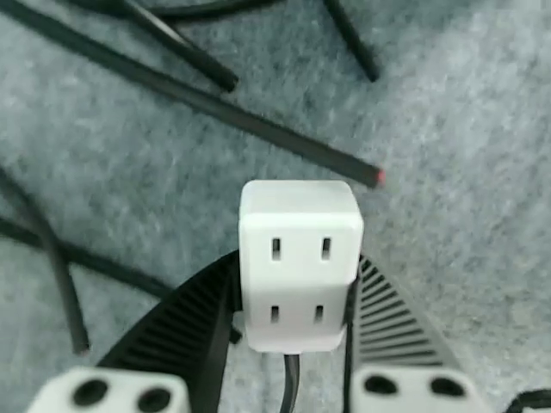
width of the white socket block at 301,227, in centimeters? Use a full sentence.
Edge to edge, the white socket block at 301,227 spans 3.2 cm.
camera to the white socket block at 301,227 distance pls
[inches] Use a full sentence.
The white socket block at 301,227 sits 3.9 in from the camera.
